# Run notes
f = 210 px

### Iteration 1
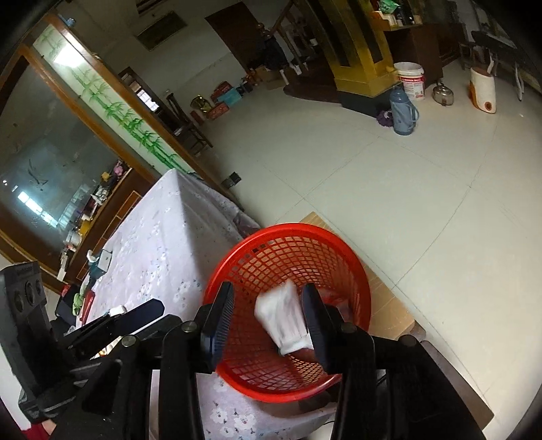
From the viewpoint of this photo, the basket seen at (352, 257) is 0.20 meters away.

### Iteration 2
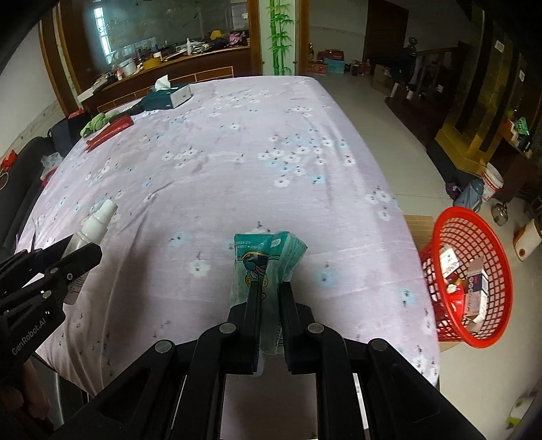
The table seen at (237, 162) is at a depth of 0.31 meters.
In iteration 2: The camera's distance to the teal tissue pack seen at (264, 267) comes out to 0.12 meters.
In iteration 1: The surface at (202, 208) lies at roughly 0.64 meters from the camera.
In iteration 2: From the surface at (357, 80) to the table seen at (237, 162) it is 4.13 meters.
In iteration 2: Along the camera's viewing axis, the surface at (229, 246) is 0.23 meters out.
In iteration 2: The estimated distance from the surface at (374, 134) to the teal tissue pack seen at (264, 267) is 2.17 meters.
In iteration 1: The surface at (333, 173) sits 1.36 meters from the camera.
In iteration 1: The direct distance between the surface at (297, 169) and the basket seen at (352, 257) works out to 1.47 meters.
